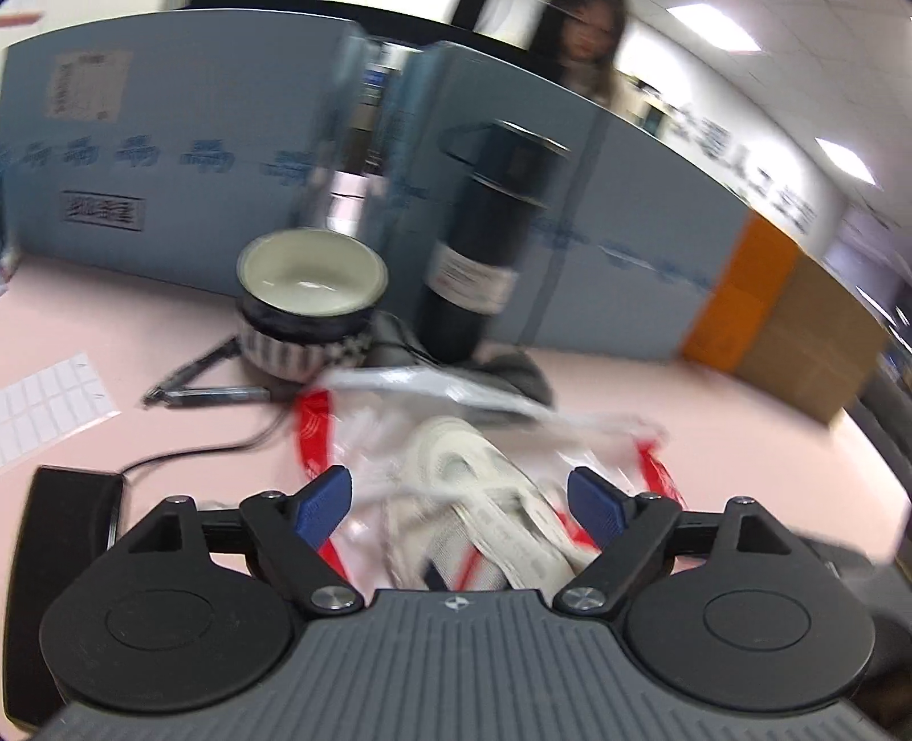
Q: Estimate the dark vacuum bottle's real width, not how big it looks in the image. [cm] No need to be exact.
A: 6 cm
